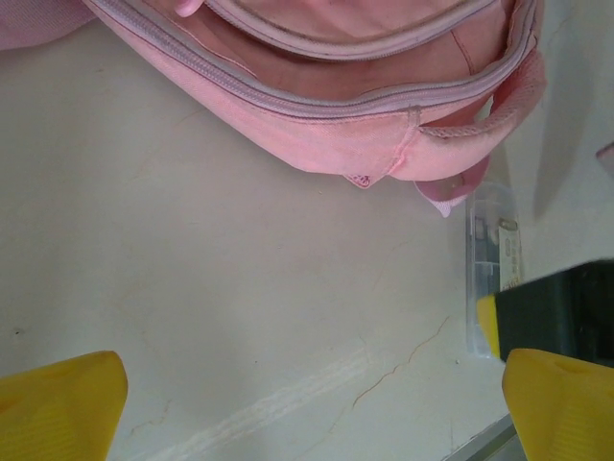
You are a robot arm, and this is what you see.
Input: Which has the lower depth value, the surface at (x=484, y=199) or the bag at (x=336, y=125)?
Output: The bag at (x=336, y=125).
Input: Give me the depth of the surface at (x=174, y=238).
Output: 7.6 in.
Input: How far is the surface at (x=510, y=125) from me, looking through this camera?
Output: 8.7 in.
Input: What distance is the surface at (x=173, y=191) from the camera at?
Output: 7.7 in.
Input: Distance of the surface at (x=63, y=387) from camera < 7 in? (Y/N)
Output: Y.
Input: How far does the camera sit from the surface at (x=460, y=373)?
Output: 10.4 in.
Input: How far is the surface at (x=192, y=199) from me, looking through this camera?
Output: 7.9 in.
